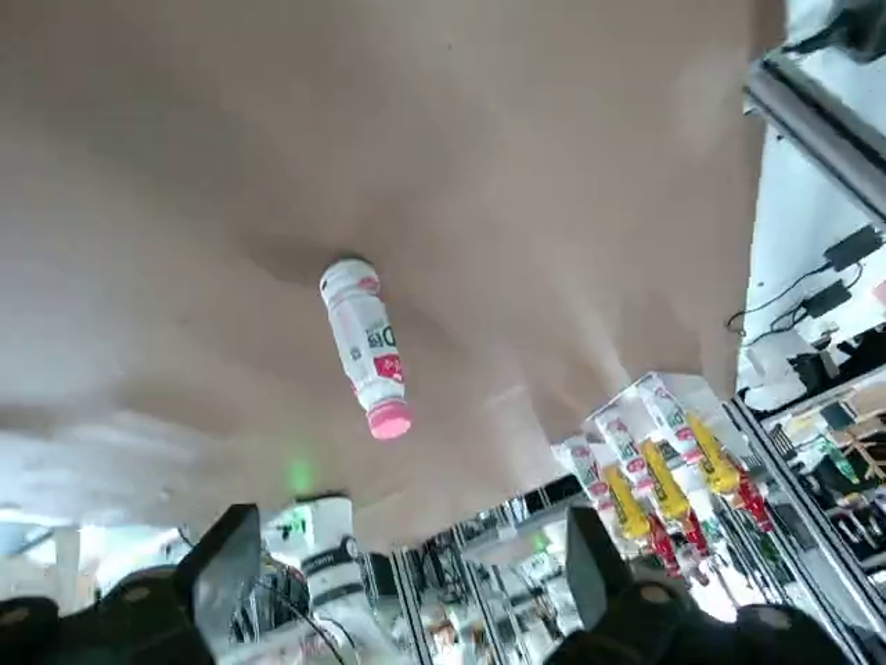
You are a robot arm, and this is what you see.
Would lining up on the white bottle at pixel [349, 283] mean heading right?
[1] Yes
[2] No
2
Is the gripper more to the left than the pink cap at pixel [389, 419] is?
[1] No
[2] Yes
1
Give the depth of the white bottle at pixel [349, 283] relative to the camera.
[1] 575 mm
[2] 324 mm
1
Which way in the onboard image, up or down, gets the tool pointing at the white bottle at pixel [349, 283]?
[1] down
[2] up
2
